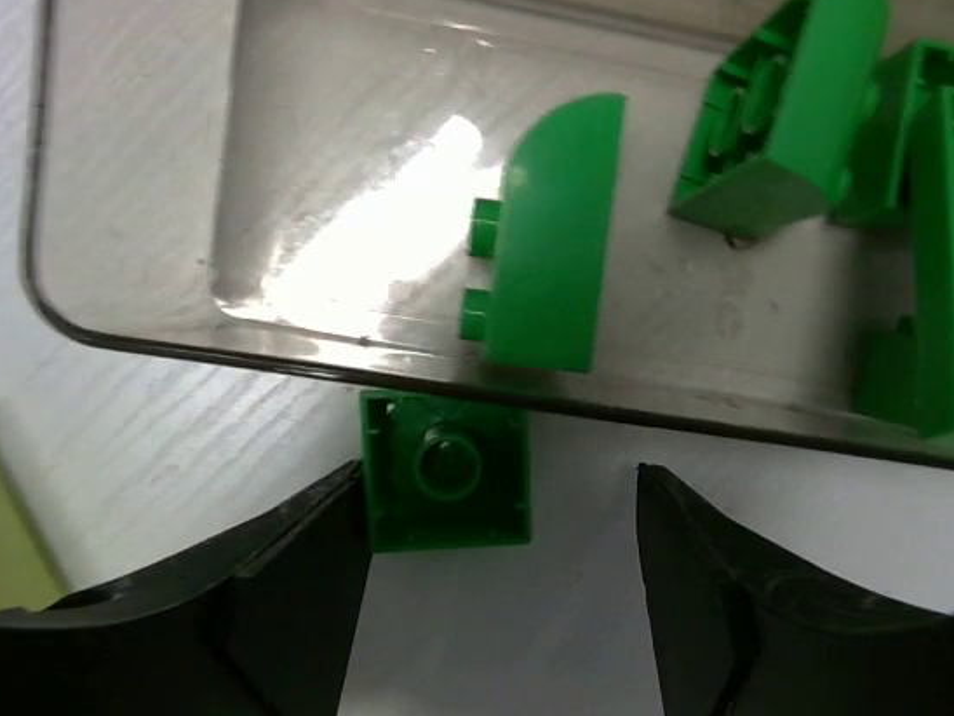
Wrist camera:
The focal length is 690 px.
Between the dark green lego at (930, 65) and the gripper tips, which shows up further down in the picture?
the gripper tips
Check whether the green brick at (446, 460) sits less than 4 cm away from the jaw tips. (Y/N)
Y
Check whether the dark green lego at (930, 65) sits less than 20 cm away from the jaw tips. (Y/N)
Y
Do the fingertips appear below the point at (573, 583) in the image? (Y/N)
N
